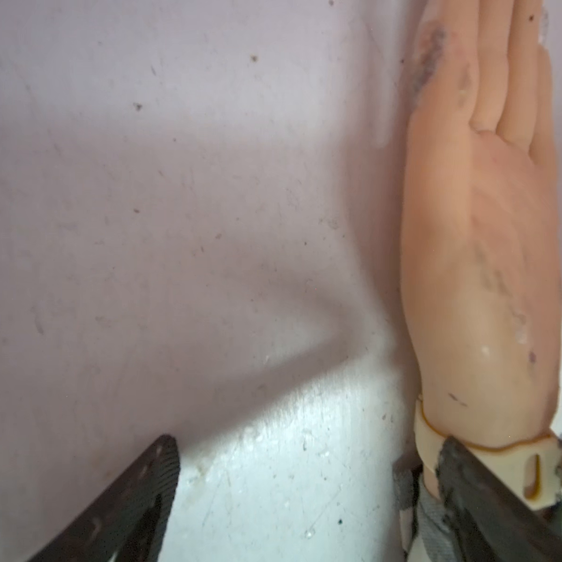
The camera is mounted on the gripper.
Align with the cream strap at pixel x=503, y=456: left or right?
right

